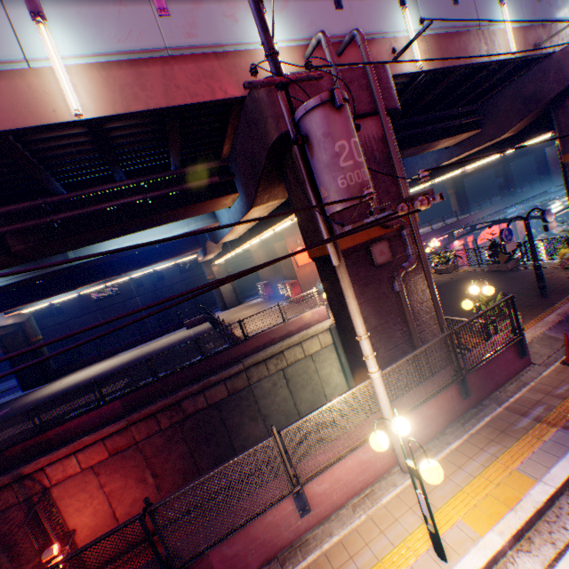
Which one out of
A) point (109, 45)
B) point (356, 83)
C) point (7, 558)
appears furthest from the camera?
point (7, 558)

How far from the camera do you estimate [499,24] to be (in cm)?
1080

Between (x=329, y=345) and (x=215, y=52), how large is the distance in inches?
590

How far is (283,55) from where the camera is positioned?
7723 millimetres

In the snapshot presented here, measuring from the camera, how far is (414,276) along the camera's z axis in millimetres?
8414

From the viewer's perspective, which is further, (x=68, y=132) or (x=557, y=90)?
(x=557, y=90)

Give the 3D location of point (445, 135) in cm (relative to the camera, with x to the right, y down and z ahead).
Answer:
(823, -759, 1451)

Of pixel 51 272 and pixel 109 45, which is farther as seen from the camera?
pixel 51 272

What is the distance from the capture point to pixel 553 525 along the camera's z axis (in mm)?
4504

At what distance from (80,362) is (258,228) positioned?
29.7 m

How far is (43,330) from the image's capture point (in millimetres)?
39156

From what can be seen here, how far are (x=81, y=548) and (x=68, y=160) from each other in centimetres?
848

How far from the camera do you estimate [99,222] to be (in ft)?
30.0

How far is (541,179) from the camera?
6191 cm

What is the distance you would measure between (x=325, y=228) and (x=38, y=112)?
6.35 metres

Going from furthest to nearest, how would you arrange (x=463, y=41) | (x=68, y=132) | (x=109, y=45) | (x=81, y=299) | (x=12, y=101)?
(x=81, y=299), (x=463, y=41), (x=68, y=132), (x=109, y=45), (x=12, y=101)

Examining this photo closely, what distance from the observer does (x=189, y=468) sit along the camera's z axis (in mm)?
14781

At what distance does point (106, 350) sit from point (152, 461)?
23078 millimetres

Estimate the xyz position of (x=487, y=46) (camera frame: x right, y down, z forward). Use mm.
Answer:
(7553, -8843, 10578)

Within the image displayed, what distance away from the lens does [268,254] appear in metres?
30.7

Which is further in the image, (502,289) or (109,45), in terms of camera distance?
(502,289)

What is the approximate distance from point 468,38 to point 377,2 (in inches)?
157

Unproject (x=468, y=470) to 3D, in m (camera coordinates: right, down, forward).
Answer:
(3.65, 3.69, 5.63)
